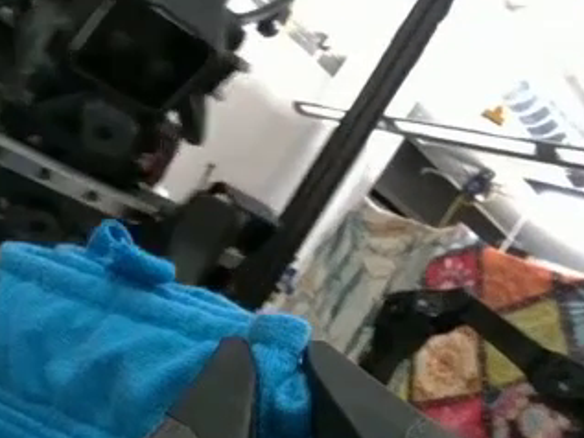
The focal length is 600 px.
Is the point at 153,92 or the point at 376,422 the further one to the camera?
the point at 153,92

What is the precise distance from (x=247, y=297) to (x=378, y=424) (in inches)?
28.30

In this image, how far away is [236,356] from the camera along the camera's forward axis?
97mm

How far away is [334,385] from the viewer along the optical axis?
0.284 feet

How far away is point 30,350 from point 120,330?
1.9cm

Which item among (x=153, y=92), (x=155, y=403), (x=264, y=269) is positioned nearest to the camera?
(x=155, y=403)

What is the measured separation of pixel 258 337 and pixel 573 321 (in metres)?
2.189

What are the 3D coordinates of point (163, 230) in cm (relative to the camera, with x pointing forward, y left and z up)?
(25.8, 5.7, -0.5)

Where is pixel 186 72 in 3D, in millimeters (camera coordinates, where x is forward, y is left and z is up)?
(241, 43, 58)

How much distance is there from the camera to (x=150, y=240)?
0.256 meters

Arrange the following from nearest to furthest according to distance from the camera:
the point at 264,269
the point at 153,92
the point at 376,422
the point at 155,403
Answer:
the point at 376,422, the point at 155,403, the point at 153,92, the point at 264,269

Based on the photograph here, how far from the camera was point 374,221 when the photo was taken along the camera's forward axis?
295.9 centimetres

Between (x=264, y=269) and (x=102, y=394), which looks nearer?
(x=102, y=394)

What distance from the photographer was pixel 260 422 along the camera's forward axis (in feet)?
0.318

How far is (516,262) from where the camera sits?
2420 mm

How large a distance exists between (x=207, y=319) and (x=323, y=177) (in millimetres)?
654

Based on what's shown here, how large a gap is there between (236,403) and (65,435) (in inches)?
2.16

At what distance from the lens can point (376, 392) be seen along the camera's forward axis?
8.4 cm

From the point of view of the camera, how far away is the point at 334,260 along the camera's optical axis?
3.023 meters

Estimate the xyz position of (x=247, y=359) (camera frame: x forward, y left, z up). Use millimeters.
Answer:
(96, 7, -23)

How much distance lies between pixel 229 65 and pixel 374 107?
0.535 metres

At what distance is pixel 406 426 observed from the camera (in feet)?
0.238
